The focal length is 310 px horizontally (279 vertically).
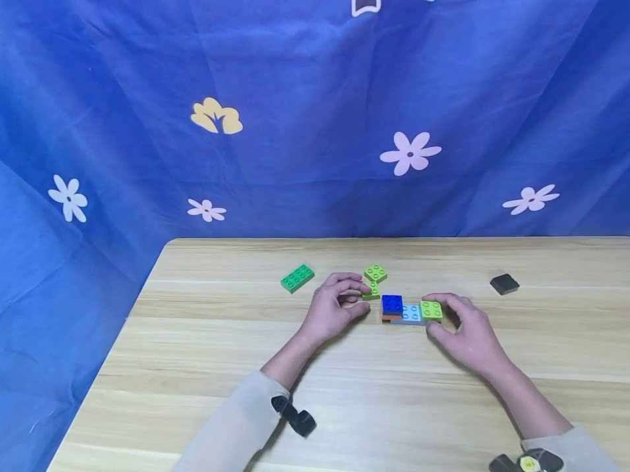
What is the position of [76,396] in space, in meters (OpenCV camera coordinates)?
(-0.393, 0.294, 0.498)

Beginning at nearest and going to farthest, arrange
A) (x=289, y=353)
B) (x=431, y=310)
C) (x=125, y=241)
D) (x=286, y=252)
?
(x=289, y=353) < (x=431, y=310) < (x=125, y=241) < (x=286, y=252)

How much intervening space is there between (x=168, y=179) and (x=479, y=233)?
0.64 metres

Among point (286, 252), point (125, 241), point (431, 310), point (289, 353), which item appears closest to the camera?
point (289, 353)

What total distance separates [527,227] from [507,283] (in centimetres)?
15.8

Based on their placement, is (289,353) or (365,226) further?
(365,226)

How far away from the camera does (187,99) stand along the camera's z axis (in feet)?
1.33

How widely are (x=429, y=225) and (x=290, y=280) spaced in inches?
12.55

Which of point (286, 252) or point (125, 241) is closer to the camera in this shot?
point (125, 241)

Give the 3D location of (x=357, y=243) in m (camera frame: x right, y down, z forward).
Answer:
(0.091, 0.019, 0.679)

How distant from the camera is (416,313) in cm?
54.0

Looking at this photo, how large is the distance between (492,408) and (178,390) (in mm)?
477

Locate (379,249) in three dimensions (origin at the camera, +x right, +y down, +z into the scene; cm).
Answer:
(13.7, 3.2, 66.2)

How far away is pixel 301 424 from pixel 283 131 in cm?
45.7

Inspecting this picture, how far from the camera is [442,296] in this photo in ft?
1.70

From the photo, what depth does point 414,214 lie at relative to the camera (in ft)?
2.02

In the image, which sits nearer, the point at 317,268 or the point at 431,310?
the point at 431,310

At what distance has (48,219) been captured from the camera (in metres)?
0.41

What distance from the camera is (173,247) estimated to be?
27.50 inches

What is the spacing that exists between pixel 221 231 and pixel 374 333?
397mm

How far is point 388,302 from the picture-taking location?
0.52 m

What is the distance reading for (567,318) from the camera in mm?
545

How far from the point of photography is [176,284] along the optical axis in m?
0.63
